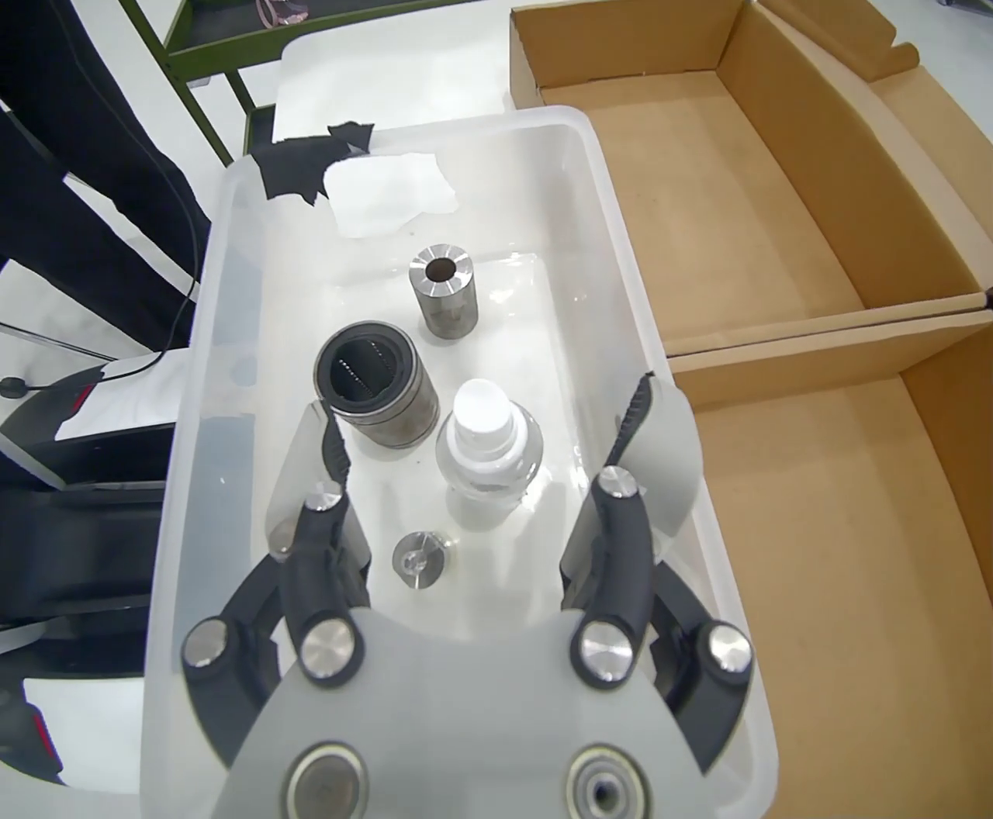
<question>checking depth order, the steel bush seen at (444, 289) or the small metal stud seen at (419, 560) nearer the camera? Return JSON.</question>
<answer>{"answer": "small metal stud"}</answer>
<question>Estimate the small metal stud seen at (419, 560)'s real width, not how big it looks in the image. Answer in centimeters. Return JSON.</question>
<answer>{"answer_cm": 2.4}</answer>
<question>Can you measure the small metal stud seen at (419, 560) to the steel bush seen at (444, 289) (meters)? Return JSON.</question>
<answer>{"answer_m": 0.142}</answer>
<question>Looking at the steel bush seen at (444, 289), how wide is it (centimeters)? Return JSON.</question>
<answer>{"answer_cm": 3.5}</answer>
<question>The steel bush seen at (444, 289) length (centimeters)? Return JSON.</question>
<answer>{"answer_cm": 6.1}</answer>
